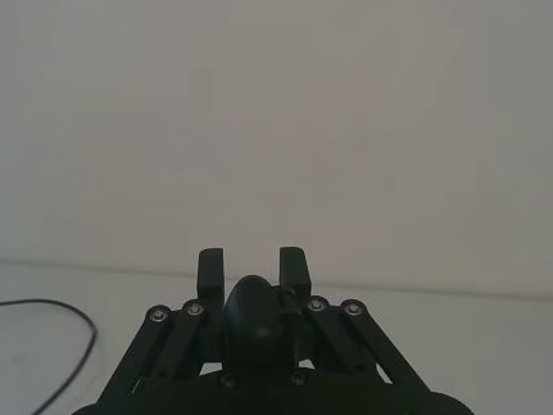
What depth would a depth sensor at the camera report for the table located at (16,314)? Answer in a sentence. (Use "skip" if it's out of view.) It's about 62.7cm away.
